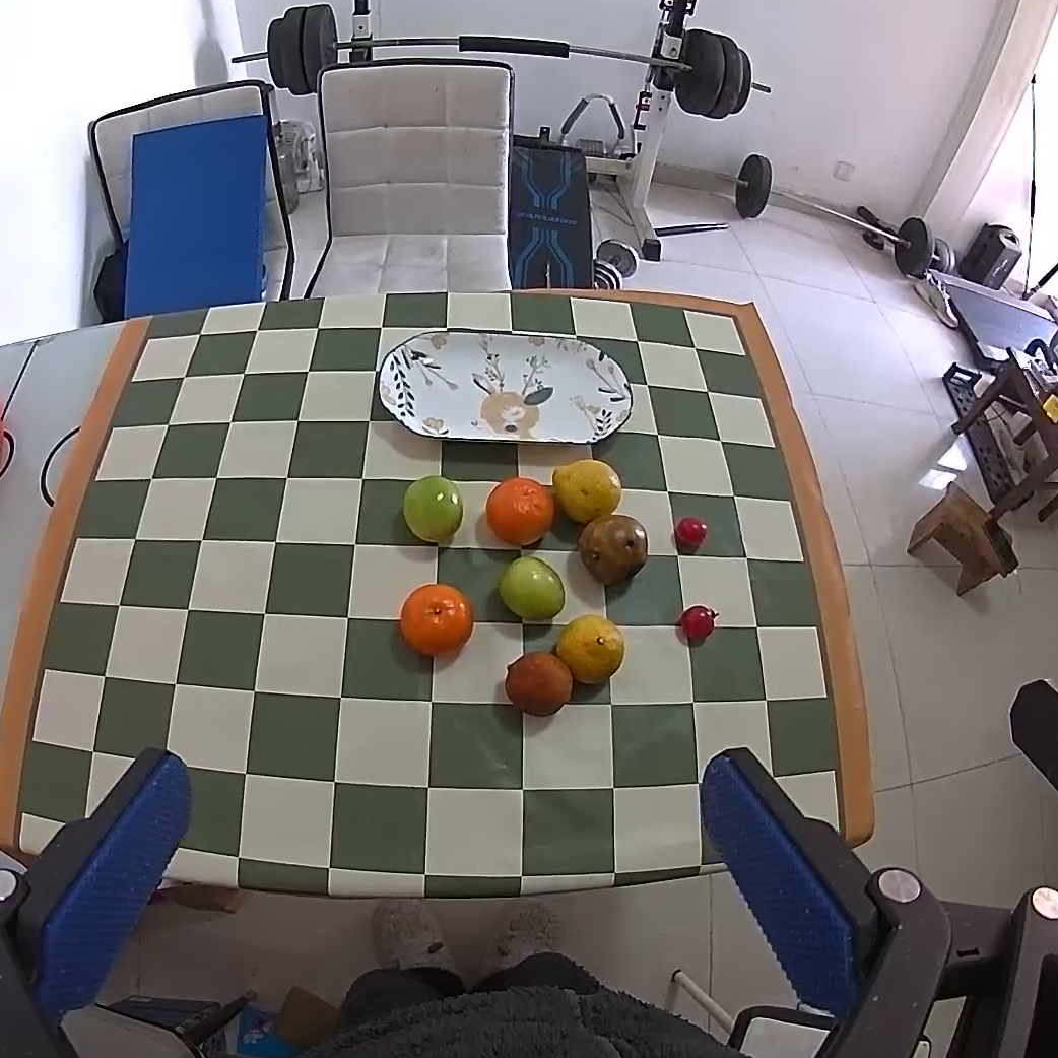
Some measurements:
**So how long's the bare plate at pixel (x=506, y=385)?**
0.285 m

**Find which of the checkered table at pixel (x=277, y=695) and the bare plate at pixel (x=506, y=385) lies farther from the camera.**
the bare plate

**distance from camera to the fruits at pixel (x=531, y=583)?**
0.538 m

